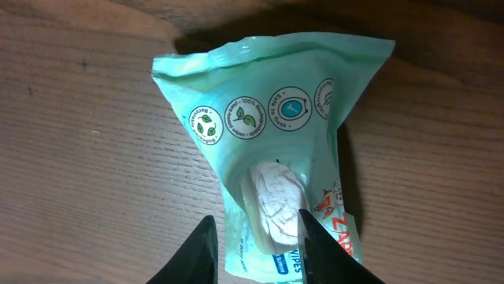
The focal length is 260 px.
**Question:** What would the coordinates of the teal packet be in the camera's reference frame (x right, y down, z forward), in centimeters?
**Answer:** 0.5, -1.6, 8.5

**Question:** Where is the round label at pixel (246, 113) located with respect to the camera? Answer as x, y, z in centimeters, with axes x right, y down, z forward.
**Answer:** -0.1, -0.9, 8.8

